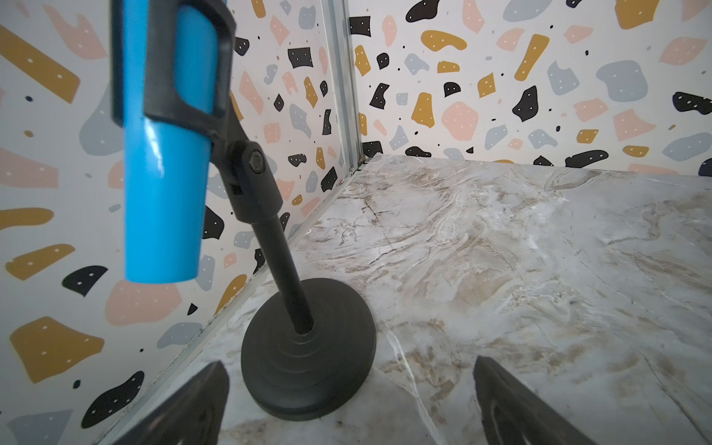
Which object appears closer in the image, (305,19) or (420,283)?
(420,283)

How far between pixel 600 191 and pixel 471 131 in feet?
0.629

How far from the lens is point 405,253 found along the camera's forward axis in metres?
0.284

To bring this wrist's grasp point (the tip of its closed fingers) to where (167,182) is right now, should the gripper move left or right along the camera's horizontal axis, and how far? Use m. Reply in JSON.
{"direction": "left", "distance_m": 0.061}

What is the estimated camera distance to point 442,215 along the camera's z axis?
32.8cm

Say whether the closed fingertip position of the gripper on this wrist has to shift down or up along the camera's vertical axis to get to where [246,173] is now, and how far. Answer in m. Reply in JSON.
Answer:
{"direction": "up", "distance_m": 0.079}

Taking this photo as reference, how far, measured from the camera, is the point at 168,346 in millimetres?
273

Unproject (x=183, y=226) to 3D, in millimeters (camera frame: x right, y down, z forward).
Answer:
(-59, -3, 87)

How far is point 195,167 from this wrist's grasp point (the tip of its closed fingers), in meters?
0.092

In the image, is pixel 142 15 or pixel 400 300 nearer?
pixel 142 15

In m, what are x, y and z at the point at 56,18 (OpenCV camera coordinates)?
(-0.205, -0.142, 0.173)

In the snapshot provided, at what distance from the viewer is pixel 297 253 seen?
31.2 cm

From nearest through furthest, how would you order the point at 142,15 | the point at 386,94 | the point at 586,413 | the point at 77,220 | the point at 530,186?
the point at 142,15 < the point at 586,413 < the point at 77,220 < the point at 530,186 < the point at 386,94

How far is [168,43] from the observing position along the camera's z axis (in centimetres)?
7.7

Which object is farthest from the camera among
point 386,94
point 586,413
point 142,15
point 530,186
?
point 386,94

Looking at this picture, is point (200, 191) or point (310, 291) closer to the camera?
point (200, 191)

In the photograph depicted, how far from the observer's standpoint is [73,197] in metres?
0.194

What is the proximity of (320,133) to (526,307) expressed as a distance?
38.4cm

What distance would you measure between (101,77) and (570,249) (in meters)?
0.447

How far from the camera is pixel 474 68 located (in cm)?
37.3

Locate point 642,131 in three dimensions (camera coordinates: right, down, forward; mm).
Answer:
(390, -131, 333)

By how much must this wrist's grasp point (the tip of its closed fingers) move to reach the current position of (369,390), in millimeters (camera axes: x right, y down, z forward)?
(14, 57, 90)

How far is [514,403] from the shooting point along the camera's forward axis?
0.228 ft

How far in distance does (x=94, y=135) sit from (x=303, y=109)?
10.30 inches

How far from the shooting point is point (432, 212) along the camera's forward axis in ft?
1.097

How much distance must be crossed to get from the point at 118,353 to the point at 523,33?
581 mm

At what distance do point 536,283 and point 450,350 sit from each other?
4.32 inches
